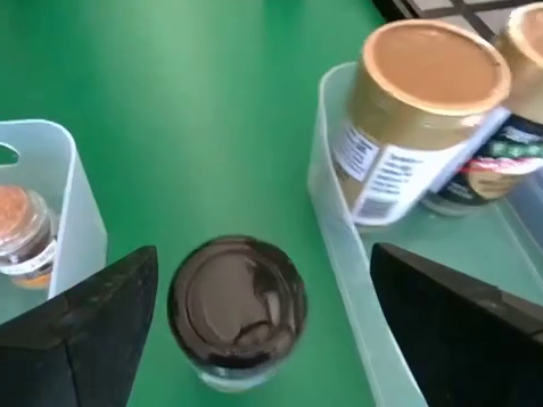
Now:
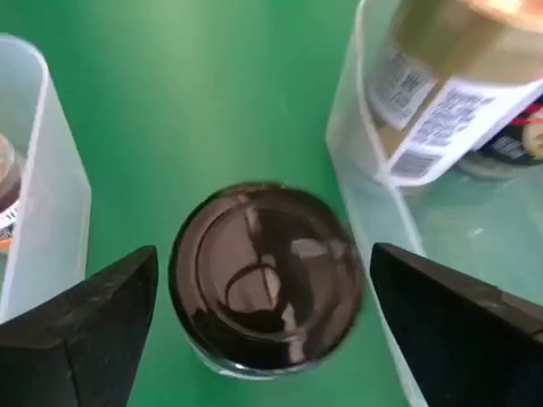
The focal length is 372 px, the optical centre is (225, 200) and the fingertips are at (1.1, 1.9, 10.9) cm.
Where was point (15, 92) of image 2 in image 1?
[48, 159]
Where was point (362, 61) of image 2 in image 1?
[326, 128]
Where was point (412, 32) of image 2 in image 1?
[357, 111]
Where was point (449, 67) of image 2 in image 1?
[385, 138]
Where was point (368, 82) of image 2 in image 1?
[332, 144]
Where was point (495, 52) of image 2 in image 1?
[417, 128]
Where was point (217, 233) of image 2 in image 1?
[205, 272]
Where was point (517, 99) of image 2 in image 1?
[447, 158]
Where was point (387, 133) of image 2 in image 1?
[351, 183]
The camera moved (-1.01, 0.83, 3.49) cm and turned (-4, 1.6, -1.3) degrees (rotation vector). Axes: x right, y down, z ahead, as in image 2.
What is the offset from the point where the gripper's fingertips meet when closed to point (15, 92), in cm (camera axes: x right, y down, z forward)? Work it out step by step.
Same point in image 1: (48, 159)
Lens distortion: small
With the camera's turn undone = (48, 159) rotated by (4, -1.6, 1.3) degrees = (34, 127)
Parallax in y = 127 - 92 = 35 px
Pixels from centre = 127 - 200 = -73 px
Depth = (focal length * move down - pixels from centre * move ahead) / parallax = (372 * 0.83 - (-73) * 3.49) / 35 = (308.76 - (-254.77)) / 35 = 563.53 / 35 = 16.1 cm
Right of the camera = (x - centre x) * depth / focal length = (15 - 225) * 16.1 / 372 = -9.1 cm
Down from the camera = (y - centre y) * depth / focal length = (92 - 200) * 16.1 / 372 = -4.7 cm
From the fingertips = (right, down, depth) - fingertips = (-9.1, -4.7, 16.1) - (1.1, 1.9, 10.9) = (-10.2, -6.6, 5.2) cm
Would closing now pinch that exact spot? no
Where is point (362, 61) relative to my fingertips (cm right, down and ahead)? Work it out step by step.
Same point in image 1: (326, 128)
Lens distortion: small
With the camera's turn undone = (326, 128) rotated by (4, -1.6, 1.3) degrees = (318, 104)
Parallax in x = 318 - 362 = -44 px
Pixels from centre = 318 - 225 = 93 px
Depth = (focal length * move right - pixels from centre * move ahead) / parallax = (372 * (-1.01) - 93 * 3.49) / (-44) = (-375.72 - 324.57) / (-44) = -700.29 / (-44) = 15.9 cm
Right of the camera = (x - centre x) * depth / focal length = (362 - 225) * 15.9 / 372 = 5.9 cm
Down from the camera = (y - centre y) * depth / focal length = (61 - 200) * 15.9 / 372 = -5.9 cm
From the fingertips = (right, down, depth) - fingertips = (5.9, -5.9, 15.9) - (1.1, 1.9, 10.9) = (4.8, -7.8, 5.0) cm
Would closing now pinch that exact spot? no
